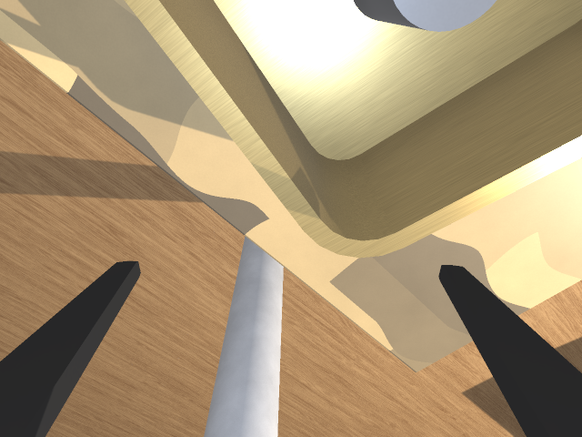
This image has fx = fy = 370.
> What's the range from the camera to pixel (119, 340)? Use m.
About 1.367 meters.
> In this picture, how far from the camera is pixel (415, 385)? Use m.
1.486 meters.
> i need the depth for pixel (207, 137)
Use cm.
The depth is 20.1 centimeters.
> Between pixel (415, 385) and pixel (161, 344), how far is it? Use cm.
Straight line: 100.2 centimeters.
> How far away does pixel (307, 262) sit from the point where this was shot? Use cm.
Its depth is about 24.3 centimeters.
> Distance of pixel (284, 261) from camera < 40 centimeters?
yes
